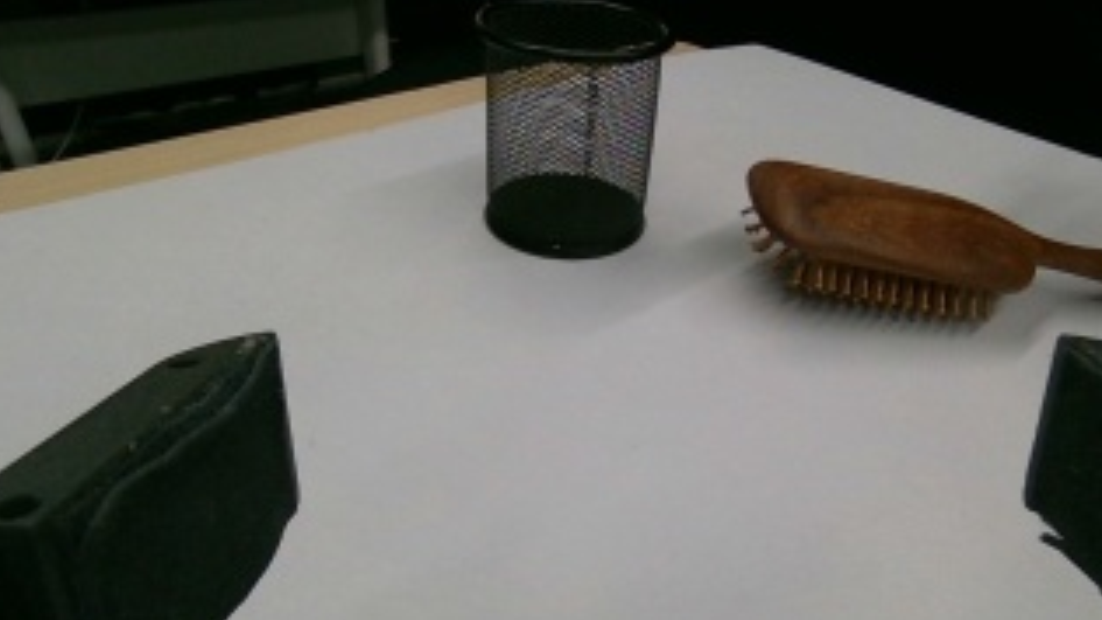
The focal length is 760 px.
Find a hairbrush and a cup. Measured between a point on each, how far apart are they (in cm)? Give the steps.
Hairbrush: at (893, 236), depth: about 32.2 cm
Cup: at (571, 124), depth: about 32.8 cm
Gap across the image: about 14.5 cm
Depth gap = 32.8 - 32.2 = 0.6 cm
Distance = sqrt(gap across the image^2 + depth gap^2) = sqrt(14.5^2 + 0.6^2) = 14.5 cm
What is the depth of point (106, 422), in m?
0.068
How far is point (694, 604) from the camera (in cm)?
22.3
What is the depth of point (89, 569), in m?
0.057
